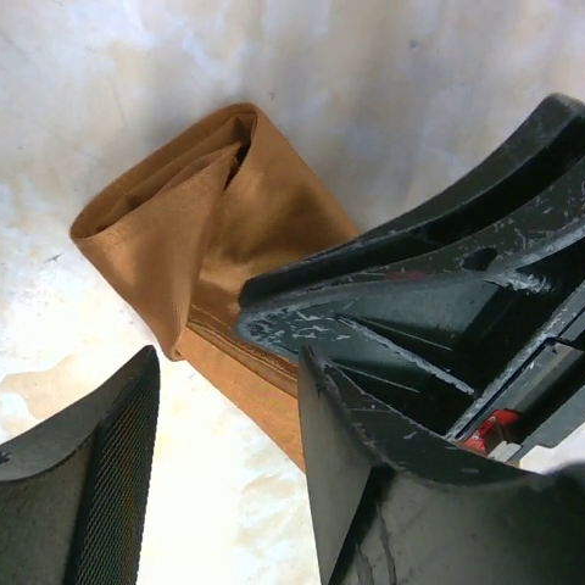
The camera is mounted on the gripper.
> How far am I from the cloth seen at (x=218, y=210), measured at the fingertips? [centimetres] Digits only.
6.0
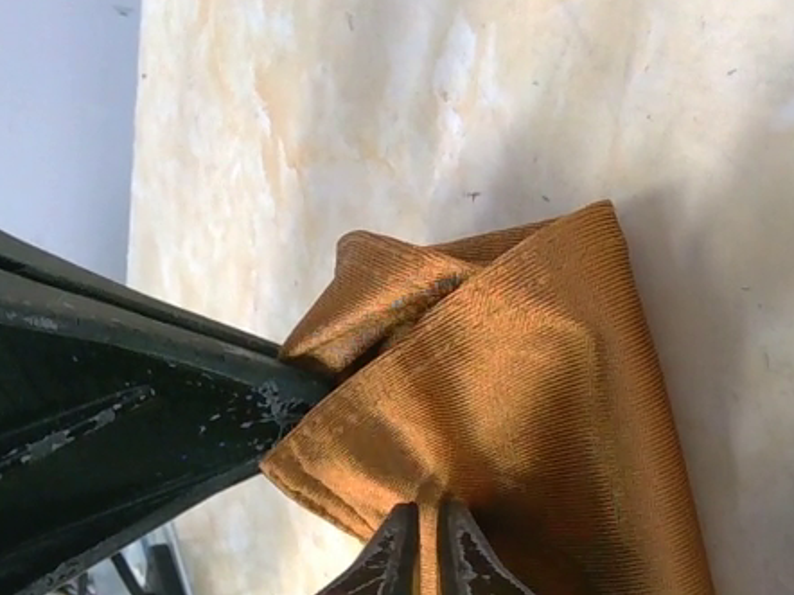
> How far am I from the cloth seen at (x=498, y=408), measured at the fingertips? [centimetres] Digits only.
3.2
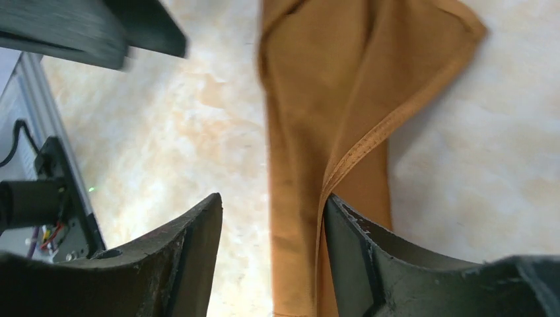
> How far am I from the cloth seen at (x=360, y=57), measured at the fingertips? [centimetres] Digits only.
11.7
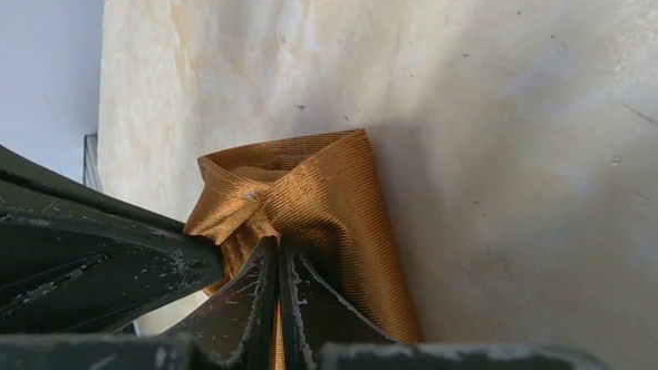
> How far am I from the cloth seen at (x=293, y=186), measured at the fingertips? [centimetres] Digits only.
3.4
